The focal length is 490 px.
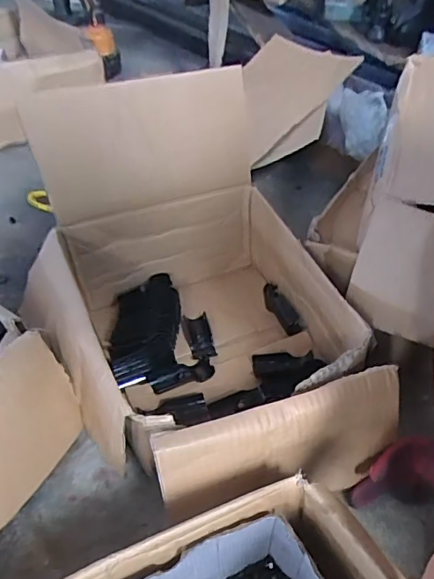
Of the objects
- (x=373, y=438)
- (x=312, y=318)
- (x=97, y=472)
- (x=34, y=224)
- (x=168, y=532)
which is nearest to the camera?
(x=168, y=532)

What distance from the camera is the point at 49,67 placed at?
1117 mm

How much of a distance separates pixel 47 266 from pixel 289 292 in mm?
310

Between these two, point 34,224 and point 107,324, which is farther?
point 34,224

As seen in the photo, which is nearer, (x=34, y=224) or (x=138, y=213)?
(x=138, y=213)

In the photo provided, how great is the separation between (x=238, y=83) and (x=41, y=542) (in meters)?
0.58

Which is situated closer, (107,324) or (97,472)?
(97,472)

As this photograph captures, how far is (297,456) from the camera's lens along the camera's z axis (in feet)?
1.51

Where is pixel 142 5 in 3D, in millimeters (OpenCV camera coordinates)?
(-194, -767, 1755)

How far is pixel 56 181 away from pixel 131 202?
90mm

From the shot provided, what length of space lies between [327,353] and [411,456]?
18.5 centimetres

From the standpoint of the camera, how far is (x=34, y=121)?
0.62 metres

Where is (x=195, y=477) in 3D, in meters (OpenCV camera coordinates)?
(-0.020, 0.174, 0.428)

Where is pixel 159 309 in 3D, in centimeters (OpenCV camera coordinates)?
(-7.6, 3.8, 71.2)

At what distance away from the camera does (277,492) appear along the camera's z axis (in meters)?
0.38

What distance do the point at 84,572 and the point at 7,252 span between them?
655 mm

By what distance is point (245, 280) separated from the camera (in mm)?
800

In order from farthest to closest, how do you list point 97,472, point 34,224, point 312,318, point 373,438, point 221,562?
1. point 34,224
2. point 312,318
3. point 97,472
4. point 373,438
5. point 221,562

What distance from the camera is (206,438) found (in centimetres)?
42.8

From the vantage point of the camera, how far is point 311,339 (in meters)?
0.67

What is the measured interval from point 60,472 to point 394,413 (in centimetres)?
38.2

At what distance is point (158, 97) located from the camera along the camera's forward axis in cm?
64.8

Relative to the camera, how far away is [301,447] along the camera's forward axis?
45.8 cm
